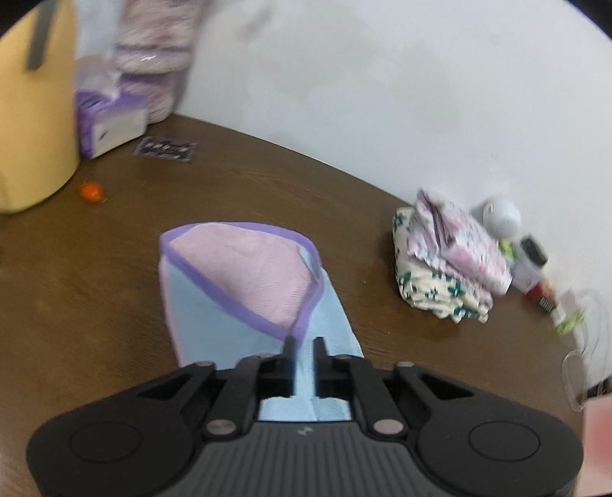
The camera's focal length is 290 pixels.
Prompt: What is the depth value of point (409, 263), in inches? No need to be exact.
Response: 12 inches

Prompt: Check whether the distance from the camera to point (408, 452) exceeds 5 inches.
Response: no

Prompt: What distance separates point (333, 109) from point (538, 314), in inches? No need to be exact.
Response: 25 inches

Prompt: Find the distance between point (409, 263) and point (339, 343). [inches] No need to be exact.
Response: 5 inches

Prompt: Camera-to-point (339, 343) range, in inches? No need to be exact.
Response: 10 inches

